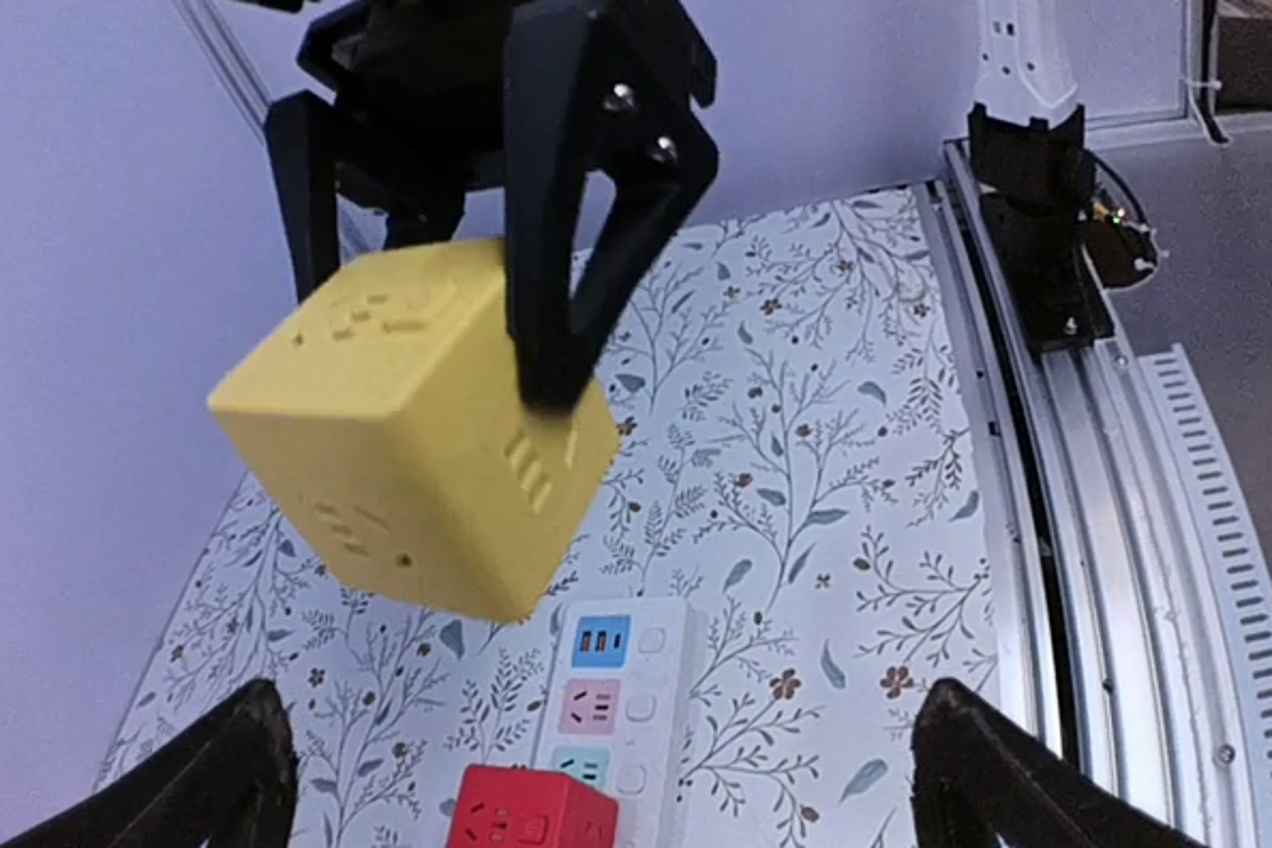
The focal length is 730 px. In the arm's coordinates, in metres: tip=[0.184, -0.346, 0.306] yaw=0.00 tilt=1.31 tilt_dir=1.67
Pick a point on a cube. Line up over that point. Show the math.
Cube: at (380, 420)
Where the gripper would land: below the picture
Offset right in the picture ≈ -0.029 m
Offset up in the picture ≈ 0.046 m
Picture right, in the arm's axes = (cos(yaw), sin(yaw)) = (cos(0.00), sin(0.00)) = (1.000, 0.000)
Picture up, in the arm's axes = (-sin(yaw), cos(yaw)) = (0.000, 1.000)
Move = offset right × picture right + offset up × picture up = -0.029 × (1.000, 0.000) + 0.046 × (0.000, 1.000) = (-0.029, 0.046) m
Target = tip + move = (0.184, -0.346) + (-0.029, 0.046) = (0.155, -0.300) m
Distance to move = √((-0.029)² + 0.046²) = 0.054 m
Lined up before the move (within 0.02 m)? 0.054 ≥ 0.02, so no
